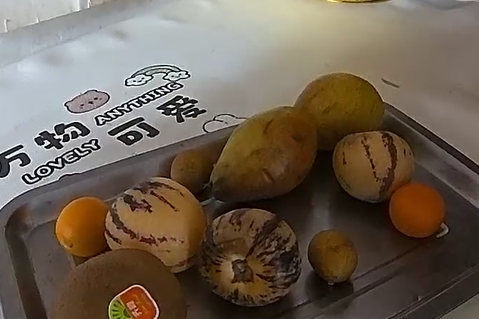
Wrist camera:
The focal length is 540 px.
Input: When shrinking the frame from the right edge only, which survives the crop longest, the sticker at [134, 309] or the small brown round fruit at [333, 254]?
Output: The sticker
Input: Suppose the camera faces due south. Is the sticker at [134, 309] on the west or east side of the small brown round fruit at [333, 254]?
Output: East
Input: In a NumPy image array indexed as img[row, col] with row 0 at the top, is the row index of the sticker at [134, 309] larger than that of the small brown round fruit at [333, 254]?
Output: Yes
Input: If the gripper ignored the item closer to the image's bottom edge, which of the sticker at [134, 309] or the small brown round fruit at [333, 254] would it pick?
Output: The small brown round fruit
